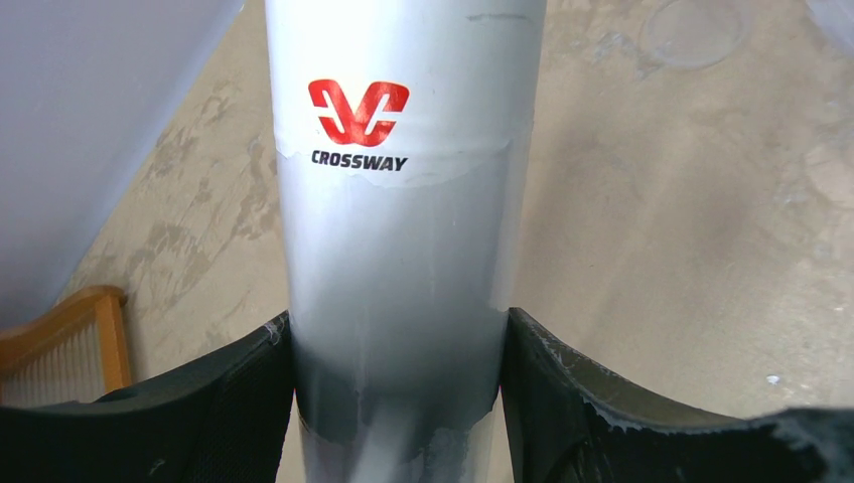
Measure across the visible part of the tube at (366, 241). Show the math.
Real size ≈ 5.7 cm
Endpoints: (285, 241), (516, 241)
Size in pixels = 516 - 285 = 231 px
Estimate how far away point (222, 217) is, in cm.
42.6
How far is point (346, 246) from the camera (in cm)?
9.4
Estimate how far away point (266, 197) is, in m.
0.413
